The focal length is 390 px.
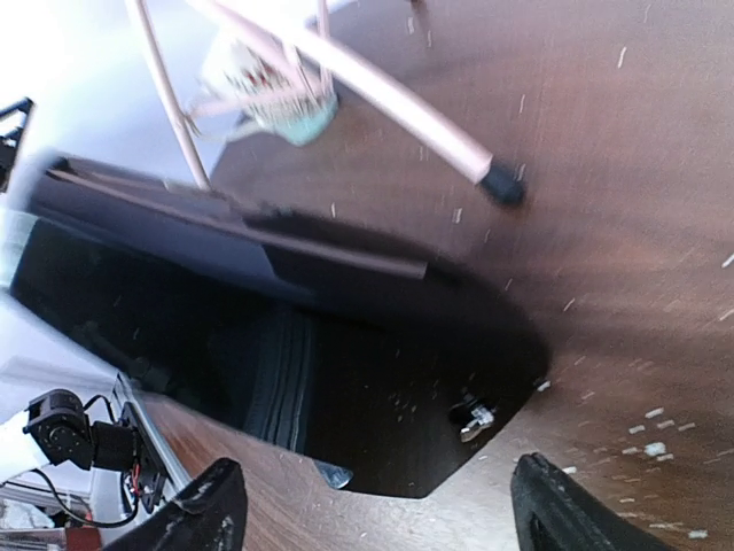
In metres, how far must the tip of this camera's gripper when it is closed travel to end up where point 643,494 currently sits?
0.12

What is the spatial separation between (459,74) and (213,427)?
1.266 feet

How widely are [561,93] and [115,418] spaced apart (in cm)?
73.6

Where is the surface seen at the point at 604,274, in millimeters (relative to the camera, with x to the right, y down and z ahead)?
(114, 1, 167)

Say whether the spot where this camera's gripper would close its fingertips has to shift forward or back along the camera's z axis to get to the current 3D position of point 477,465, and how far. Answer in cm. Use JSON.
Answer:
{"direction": "forward", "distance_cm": 8.1}

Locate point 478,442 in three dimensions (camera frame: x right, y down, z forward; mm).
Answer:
(48, 77, 161)

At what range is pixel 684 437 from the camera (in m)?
0.12

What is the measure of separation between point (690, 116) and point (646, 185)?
0.06 m

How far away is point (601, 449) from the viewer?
0.14 meters

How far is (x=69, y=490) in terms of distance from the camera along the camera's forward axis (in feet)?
1.62

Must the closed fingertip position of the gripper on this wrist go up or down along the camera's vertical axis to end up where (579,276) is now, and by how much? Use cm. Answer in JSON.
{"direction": "up", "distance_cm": 5.3}

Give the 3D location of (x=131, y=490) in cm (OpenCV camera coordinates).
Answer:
(-32.5, 29.4, 39.9)

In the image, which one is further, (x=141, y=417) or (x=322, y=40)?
(x=141, y=417)

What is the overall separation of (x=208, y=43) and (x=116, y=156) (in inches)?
10.98

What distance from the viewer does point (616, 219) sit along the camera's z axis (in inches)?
6.78

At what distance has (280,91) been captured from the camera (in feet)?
1.12

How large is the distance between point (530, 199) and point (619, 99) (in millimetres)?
90

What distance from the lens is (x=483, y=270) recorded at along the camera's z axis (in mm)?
215

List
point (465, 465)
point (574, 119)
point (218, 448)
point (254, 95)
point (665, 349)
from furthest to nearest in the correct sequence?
1. point (254, 95)
2. point (218, 448)
3. point (574, 119)
4. point (465, 465)
5. point (665, 349)

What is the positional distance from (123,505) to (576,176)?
0.64 metres

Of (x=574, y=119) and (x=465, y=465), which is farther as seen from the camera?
(x=574, y=119)

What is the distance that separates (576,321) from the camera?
16.9 centimetres

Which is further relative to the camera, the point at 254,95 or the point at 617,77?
the point at 254,95

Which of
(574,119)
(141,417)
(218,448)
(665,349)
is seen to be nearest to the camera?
(665,349)

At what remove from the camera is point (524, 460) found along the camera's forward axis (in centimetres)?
8.6

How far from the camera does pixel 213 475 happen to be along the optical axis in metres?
0.08

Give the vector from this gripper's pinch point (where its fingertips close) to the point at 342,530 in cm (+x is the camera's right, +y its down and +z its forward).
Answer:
(-2.0, 10.4, 11.1)
